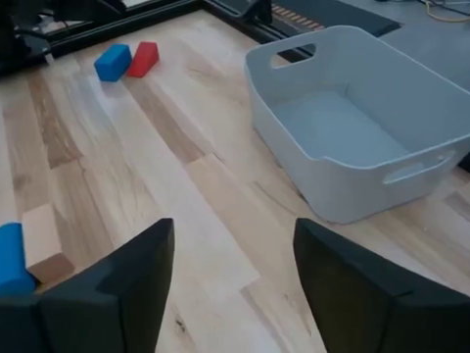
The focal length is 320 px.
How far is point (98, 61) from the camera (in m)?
0.476
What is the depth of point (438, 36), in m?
2.124
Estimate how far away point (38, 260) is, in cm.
25.4
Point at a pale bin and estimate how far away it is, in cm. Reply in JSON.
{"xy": [368, 118], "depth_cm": 36.2}
